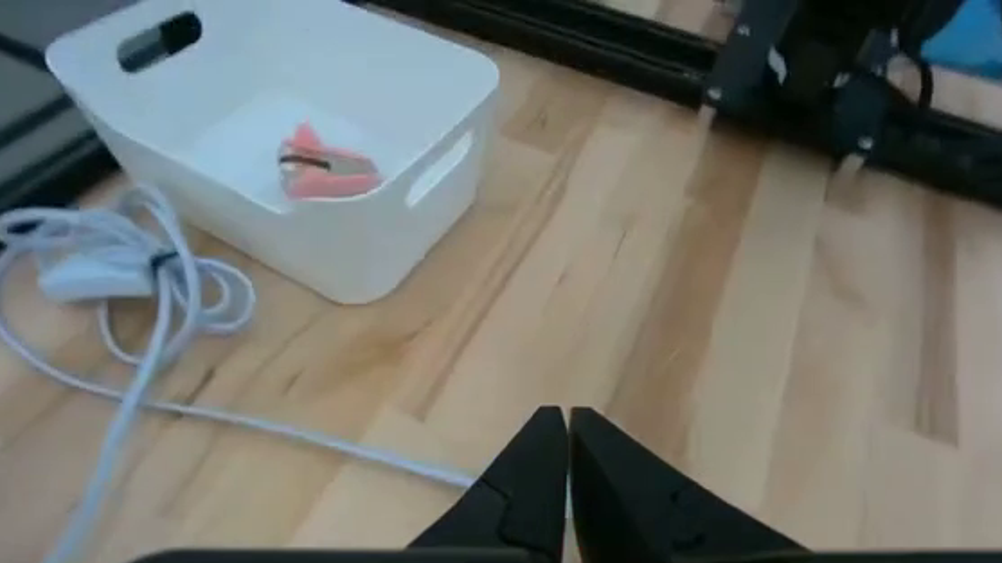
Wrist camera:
Q: one word, left or right: which side of the white plug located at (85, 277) is the white bin located at (292, 62) on in the picture?
A: Right
Q: In the image, going from the white bin located at (292, 62) to the white plug, is the direction up or down?
A: Down
Q: Is the 4 centimeters opening of the gripper too small for the white plug? Write 1 for yes and 0 for no.
A: 0
